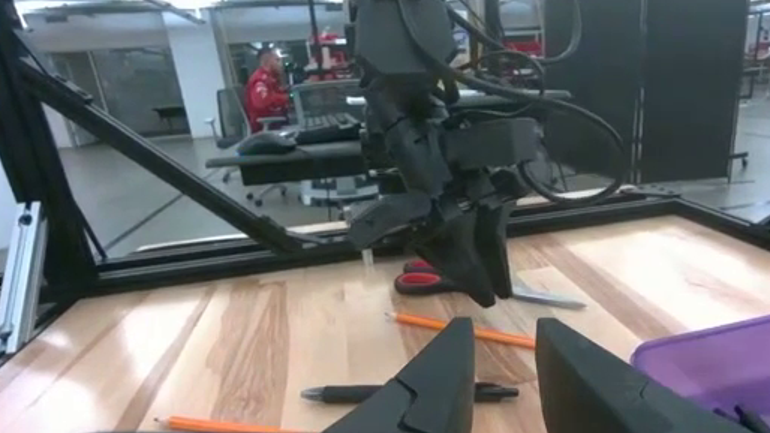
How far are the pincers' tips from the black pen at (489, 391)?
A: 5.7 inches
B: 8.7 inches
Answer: B: 8.7 inches
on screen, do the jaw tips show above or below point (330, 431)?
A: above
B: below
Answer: A: above
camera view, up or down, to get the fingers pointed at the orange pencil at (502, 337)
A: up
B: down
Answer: B: down
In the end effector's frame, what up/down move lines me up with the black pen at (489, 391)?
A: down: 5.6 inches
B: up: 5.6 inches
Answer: A: down: 5.6 inches
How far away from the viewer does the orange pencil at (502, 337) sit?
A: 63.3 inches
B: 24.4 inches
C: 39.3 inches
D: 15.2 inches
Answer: D: 15.2 inches
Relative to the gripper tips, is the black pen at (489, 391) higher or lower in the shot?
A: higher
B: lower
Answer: B: lower
